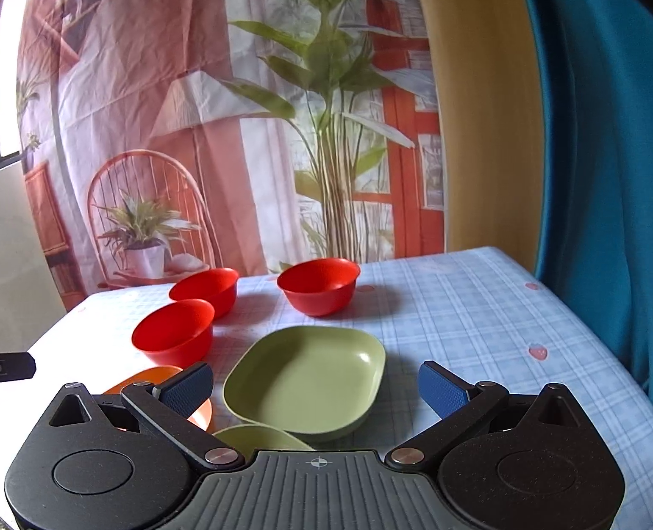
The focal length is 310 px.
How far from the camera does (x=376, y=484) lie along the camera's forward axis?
0.153 feet

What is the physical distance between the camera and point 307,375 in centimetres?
32.7

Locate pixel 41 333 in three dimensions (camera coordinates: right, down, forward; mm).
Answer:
(-1145, 251, 878)

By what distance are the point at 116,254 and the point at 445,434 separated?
950 millimetres

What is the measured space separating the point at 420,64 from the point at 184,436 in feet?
2.152

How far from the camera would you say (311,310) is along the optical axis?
428mm

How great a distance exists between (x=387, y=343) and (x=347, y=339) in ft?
0.180

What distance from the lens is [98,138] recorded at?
2.075ft

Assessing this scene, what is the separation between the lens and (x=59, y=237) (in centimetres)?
78.1

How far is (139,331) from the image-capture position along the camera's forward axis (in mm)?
386

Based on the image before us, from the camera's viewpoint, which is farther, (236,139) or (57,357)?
(236,139)

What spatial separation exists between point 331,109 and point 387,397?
0.518 metres

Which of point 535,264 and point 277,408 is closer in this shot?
point 277,408

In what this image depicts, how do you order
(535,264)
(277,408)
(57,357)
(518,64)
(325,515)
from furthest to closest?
(535,264) → (518,64) → (57,357) → (277,408) → (325,515)

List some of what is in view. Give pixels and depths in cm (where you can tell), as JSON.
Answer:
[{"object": "orange plate", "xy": [156, 374]}, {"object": "green plate", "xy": [305, 391], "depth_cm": 30.4}, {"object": "teal curtain", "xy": [606, 184]}, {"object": "table", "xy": [479, 315], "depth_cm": 38.9}]

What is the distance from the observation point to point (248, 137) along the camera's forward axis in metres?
0.611

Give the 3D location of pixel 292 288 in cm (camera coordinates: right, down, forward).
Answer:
(-5.1, 3.4, 47.3)

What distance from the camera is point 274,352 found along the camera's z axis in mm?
355
